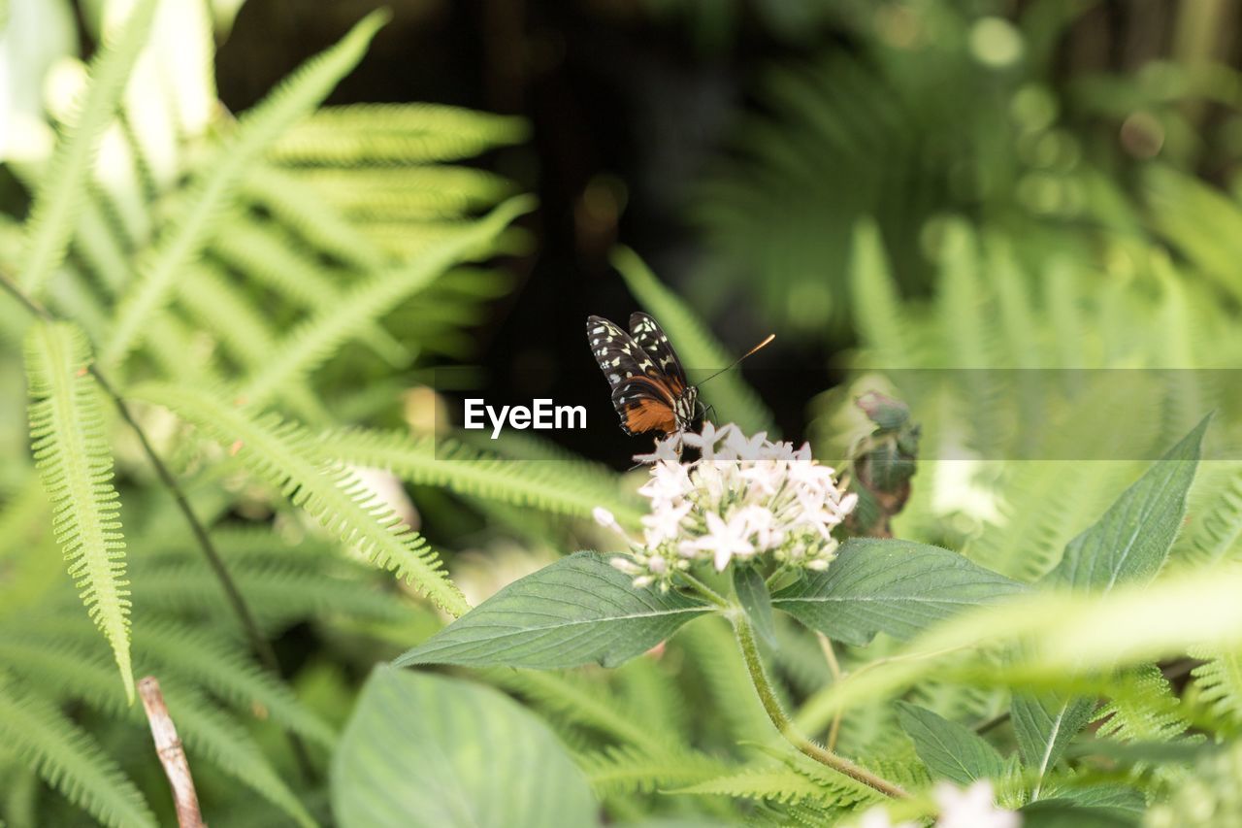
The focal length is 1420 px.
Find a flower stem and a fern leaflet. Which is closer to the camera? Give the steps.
Flower stem: pixel (785, 721), depth ≈ 33.3 cm
Fern leaflet: pixel (79, 479), depth ≈ 40.7 cm
Compare the depths: 33.3 < 40.7
Closer: flower stem
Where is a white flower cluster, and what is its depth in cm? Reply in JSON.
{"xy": [732, 505], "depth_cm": 35.0}
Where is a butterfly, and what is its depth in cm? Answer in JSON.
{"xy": [643, 376], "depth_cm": 41.4}
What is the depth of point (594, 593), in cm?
34.1
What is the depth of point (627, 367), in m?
0.417
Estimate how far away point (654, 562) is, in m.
0.332
